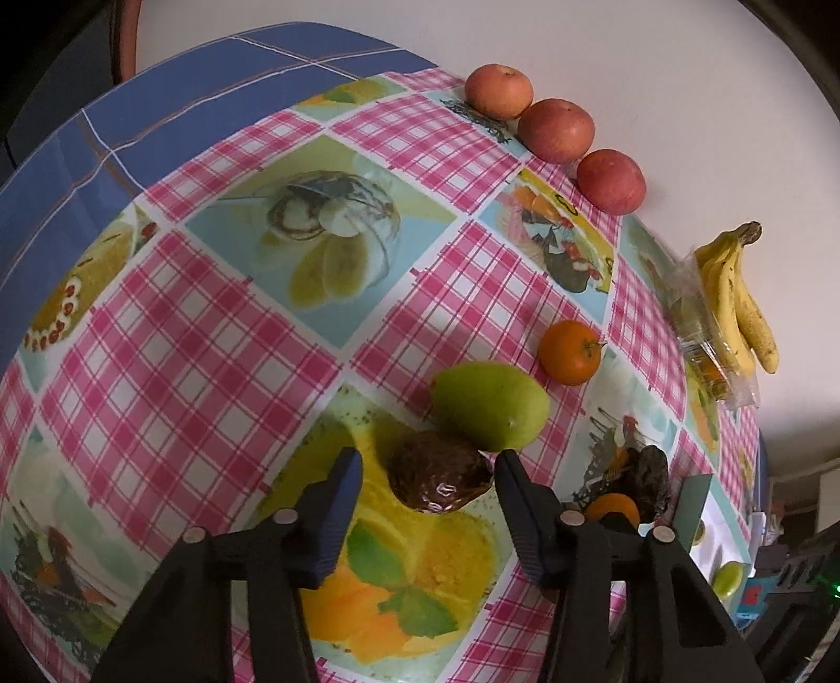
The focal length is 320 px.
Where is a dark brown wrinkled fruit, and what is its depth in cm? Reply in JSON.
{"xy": [436, 473], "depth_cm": 10.7}
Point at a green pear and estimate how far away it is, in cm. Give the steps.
Location: (494, 404)
Opposite edges: (490, 361), (490, 451)
Size in pixels = 451 - 361 = 90 px
True size ~ 3.6 cm
Depth = focal length * true size / size in pixels = 320 * 3.6 / 90 = 12.8 cm
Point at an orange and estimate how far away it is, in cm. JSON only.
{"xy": [570, 347], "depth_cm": 15.2}
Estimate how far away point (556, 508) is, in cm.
8.1
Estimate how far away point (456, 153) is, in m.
0.202
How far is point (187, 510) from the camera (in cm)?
9.2
